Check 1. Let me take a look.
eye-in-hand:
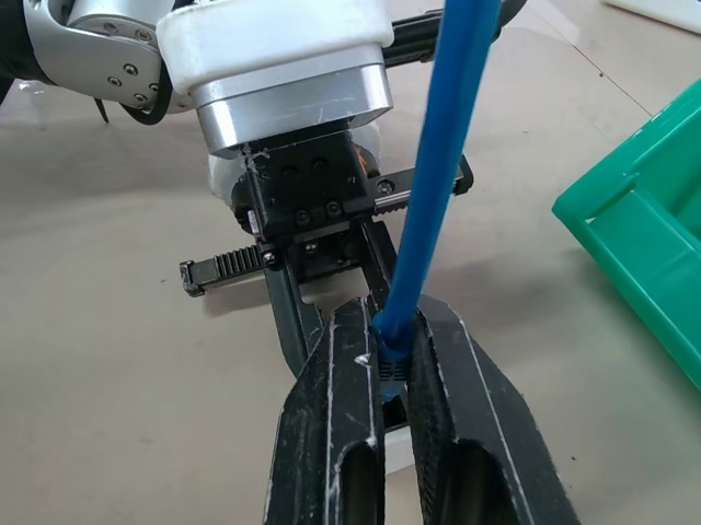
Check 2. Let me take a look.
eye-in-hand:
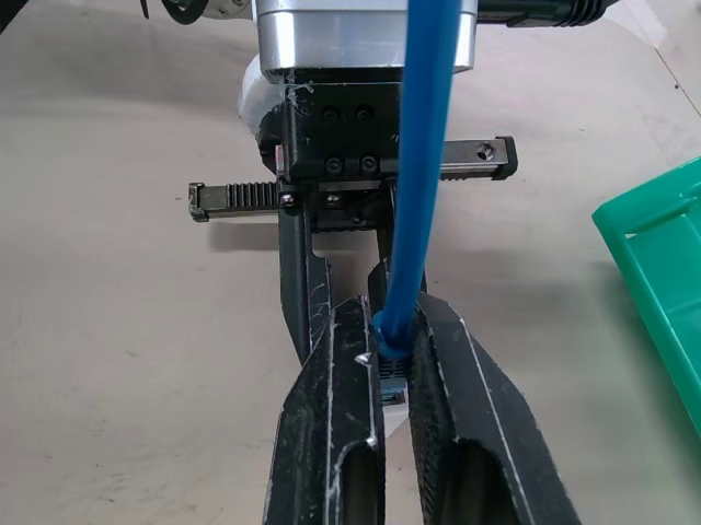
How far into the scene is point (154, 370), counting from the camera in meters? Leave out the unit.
0.135
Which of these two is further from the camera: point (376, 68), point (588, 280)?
point (588, 280)
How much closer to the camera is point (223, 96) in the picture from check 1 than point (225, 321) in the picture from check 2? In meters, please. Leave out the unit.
0.047
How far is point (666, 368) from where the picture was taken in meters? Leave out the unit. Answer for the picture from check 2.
0.153
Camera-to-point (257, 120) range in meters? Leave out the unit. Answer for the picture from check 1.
0.102
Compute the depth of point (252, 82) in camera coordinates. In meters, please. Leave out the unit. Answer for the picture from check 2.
0.120
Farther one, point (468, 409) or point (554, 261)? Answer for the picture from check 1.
point (554, 261)
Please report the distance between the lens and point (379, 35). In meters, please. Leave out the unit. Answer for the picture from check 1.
0.101
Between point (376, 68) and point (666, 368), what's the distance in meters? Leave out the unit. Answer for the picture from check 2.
0.147
